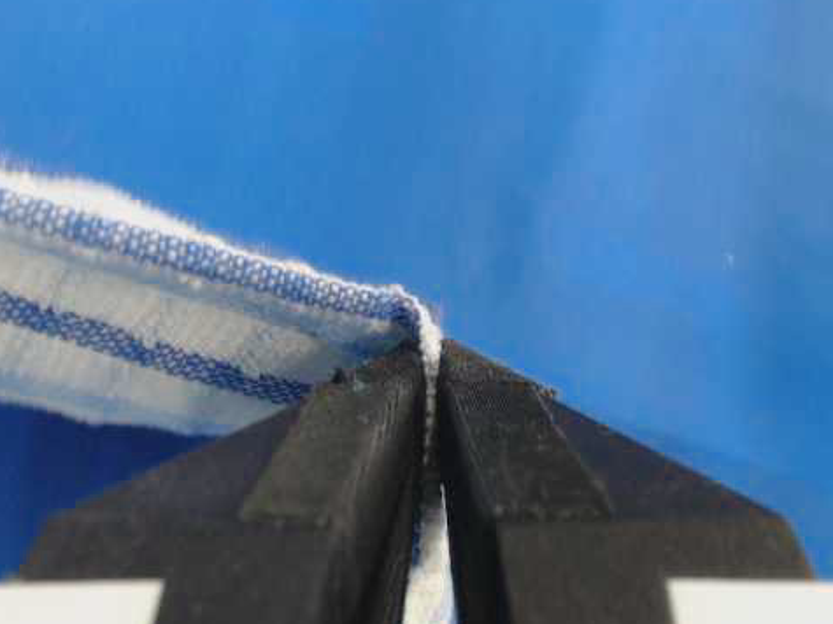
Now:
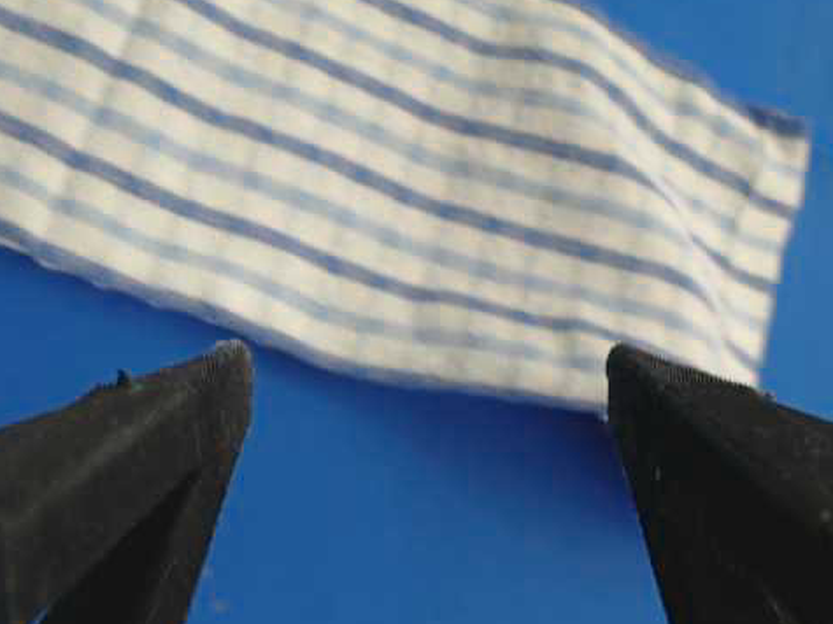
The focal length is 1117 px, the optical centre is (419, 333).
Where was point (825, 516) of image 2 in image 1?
on the gripper
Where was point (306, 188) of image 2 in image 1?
out of view
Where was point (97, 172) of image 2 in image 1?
out of view
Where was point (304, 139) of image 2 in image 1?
out of view
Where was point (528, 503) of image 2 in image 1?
out of view
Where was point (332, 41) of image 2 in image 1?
out of view
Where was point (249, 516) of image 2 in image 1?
out of view
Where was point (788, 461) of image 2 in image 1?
on the gripper
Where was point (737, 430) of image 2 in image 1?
on the gripper
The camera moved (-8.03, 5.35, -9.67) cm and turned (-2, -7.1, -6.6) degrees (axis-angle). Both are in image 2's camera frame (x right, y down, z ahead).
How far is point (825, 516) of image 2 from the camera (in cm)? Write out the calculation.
In image 1: it moves with the camera, so can't triangulate
Depth: about 8.6 cm
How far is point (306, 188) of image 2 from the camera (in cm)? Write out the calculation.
In image 1: out of view, so can't triangulate
Depth: about 30.1 cm
